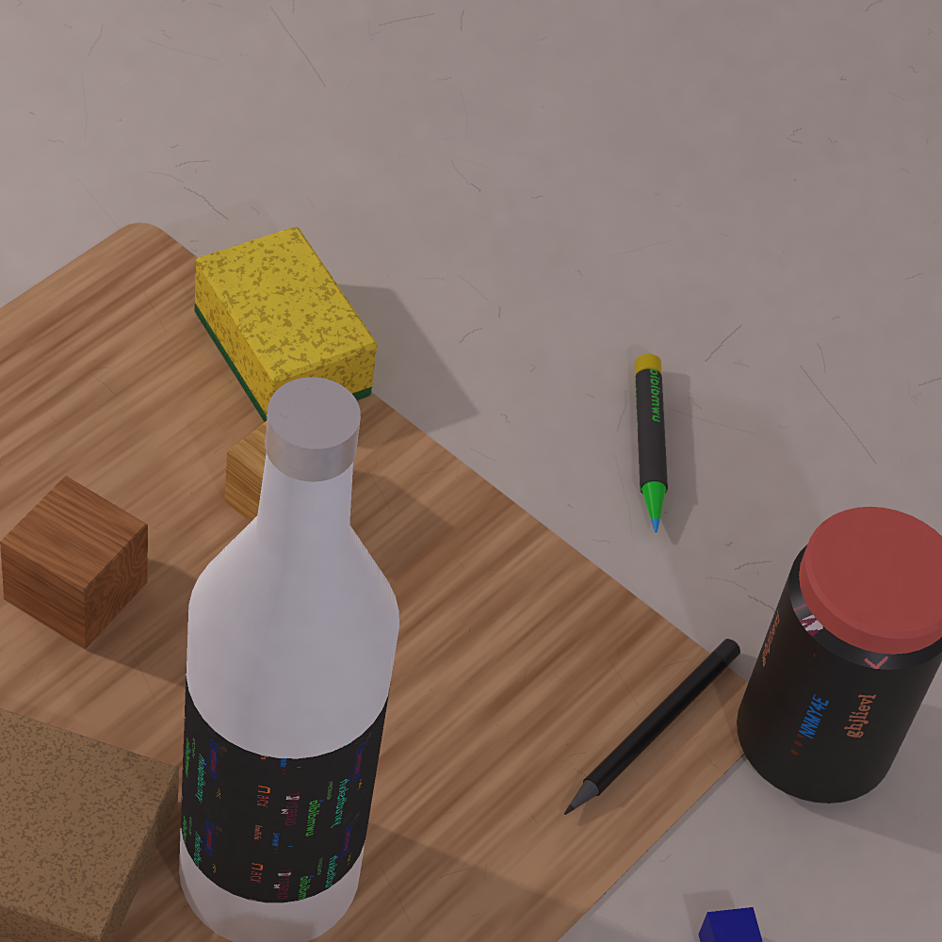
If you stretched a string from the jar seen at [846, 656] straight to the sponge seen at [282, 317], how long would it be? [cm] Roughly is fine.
About 34cm.
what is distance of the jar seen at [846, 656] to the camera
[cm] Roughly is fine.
96cm or so.
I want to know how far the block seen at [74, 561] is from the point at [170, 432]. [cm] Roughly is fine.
13cm or so.
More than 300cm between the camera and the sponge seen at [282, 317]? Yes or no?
no
